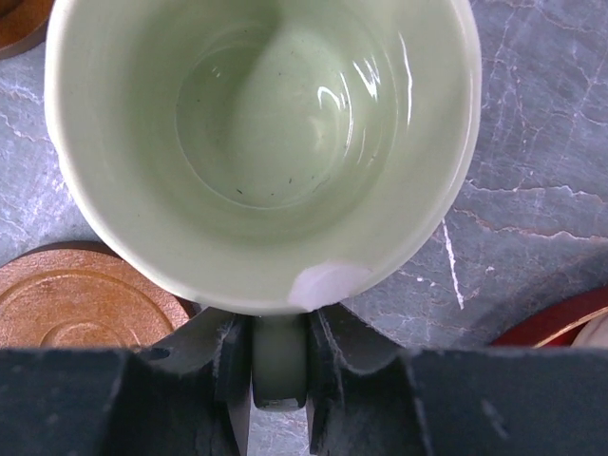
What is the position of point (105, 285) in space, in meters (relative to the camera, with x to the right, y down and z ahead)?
(-0.086, 0.025, 0.174)

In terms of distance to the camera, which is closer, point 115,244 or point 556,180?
point 115,244

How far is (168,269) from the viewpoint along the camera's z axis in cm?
8.9

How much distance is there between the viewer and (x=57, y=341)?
182mm

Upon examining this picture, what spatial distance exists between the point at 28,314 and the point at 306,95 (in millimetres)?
153

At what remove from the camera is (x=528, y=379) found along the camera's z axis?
34mm

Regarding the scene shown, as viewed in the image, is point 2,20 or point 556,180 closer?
point 2,20

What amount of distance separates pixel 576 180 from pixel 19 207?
0.831ft

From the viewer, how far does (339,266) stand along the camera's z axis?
9.6cm

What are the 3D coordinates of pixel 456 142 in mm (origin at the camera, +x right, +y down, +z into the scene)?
(34, -19, 93)

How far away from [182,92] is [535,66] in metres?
0.151

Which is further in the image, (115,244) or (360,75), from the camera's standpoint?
(360,75)

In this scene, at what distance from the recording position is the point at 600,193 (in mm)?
200

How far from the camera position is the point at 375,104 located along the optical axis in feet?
0.422

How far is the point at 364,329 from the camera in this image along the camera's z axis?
0.090m

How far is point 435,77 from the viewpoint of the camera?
0.323ft

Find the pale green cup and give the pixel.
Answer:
(261, 142)

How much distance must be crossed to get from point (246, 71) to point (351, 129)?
4.3cm
